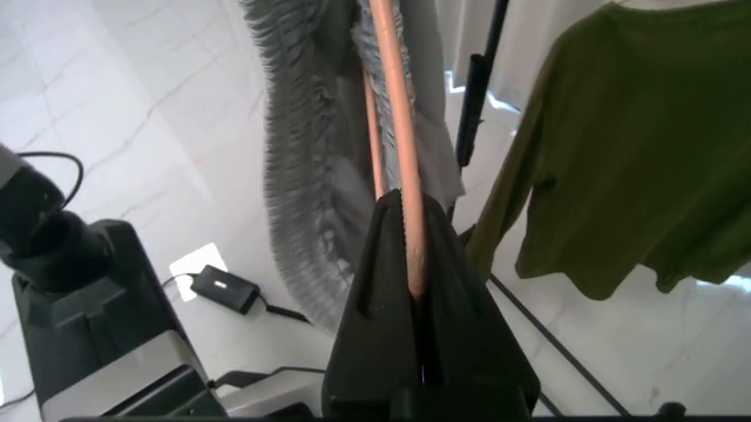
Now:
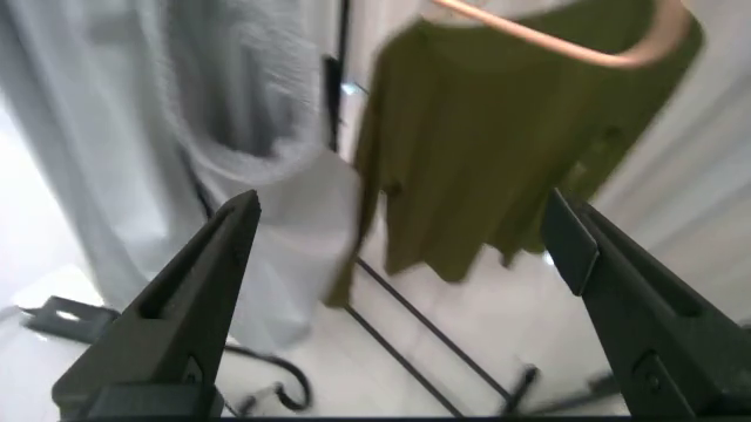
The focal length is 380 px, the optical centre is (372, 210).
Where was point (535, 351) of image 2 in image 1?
[679, 388]
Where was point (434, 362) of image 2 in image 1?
[553, 377]
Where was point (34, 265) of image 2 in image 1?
[194, 237]
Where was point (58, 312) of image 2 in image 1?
[212, 279]
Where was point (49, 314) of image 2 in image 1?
[205, 280]
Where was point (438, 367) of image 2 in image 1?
[557, 382]
